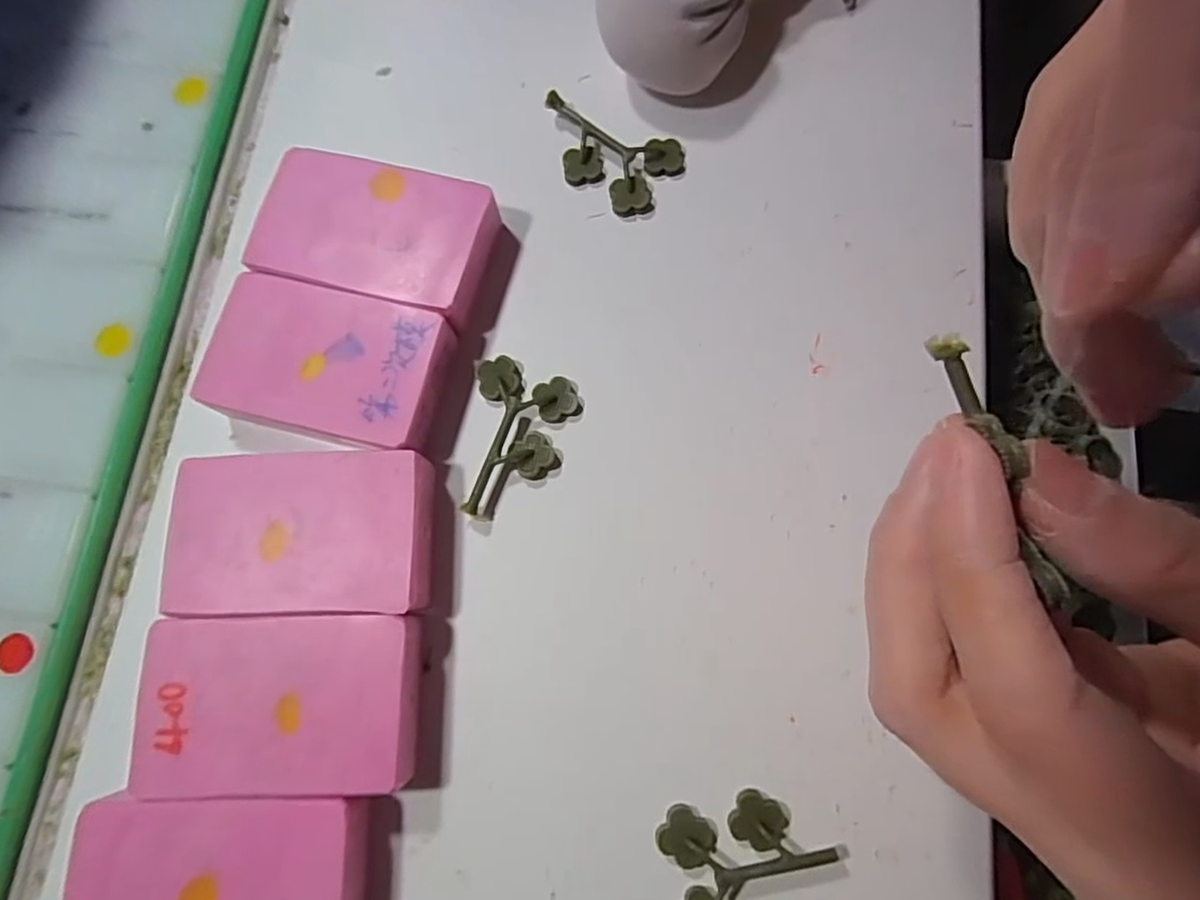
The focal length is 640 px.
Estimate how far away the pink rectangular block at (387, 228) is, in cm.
20.7
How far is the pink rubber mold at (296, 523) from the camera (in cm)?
18.5
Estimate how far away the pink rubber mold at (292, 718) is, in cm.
17.4
